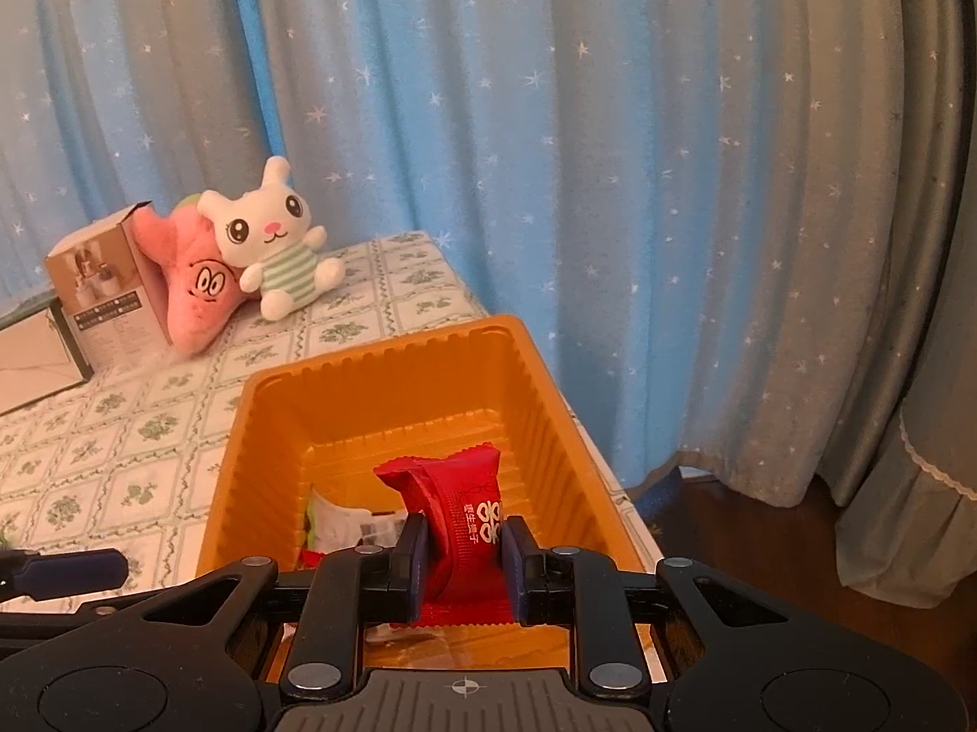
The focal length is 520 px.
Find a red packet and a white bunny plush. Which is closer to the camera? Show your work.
Red packet: pixel (456, 489), depth ≈ 14.8 cm
White bunny plush: pixel (265, 235), depth ≈ 54.5 cm
Compare the depths: 14.8 < 54.5
Closer: red packet
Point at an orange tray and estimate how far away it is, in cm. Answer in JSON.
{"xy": [322, 421], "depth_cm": 39.7}
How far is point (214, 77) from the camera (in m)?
0.580
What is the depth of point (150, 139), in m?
0.693
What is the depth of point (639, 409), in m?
1.020
